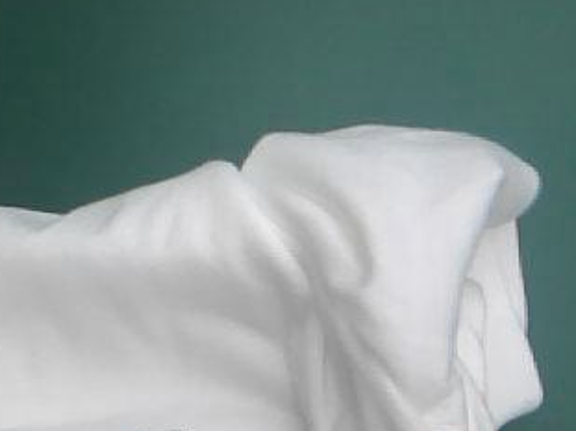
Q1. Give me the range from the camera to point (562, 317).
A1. 22.9cm.

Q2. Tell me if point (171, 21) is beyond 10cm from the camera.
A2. Yes.

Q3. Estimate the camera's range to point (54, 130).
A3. 24.0cm.

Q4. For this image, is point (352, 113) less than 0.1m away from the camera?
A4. No.

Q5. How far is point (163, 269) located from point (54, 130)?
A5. 7.8cm.

